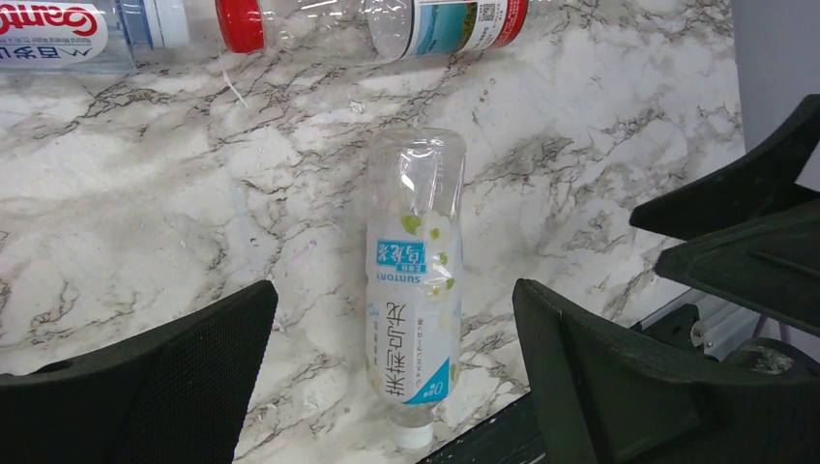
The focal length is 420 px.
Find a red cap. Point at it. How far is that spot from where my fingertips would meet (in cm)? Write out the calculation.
Where the fingertips would meet: pixel (393, 289), depth: about 14.9 cm
Red cap: pixel (231, 21), depth: about 21.6 cm
Ahead = object depth - fingertip depth = 21.6 - 14.9 = 6.7 cm
Right of the fingertips: about -8.8 cm
Down from the fingertips: about -13.1 cm
Distance = sqrt(ahead^2 + right^2 + down^2) = sqrt(6.7^2 + (-8.8)^2 + (-13.1)^2) = 17.1 cm
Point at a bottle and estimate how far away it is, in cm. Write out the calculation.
Position in the image: (414, 261)
Edges: (367, 287), (460, 289)
Size in pixels = sqrt((460 - 367)^2 + (289 - 287)^2) = 93 px
Actual size: about 6.0 cm
Depth = focal length * actual size / size in pixels = 420 * 6.0 / 93 = 27.1 cm
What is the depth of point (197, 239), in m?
0.253
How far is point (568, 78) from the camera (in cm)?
38.1
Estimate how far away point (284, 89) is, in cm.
27.0
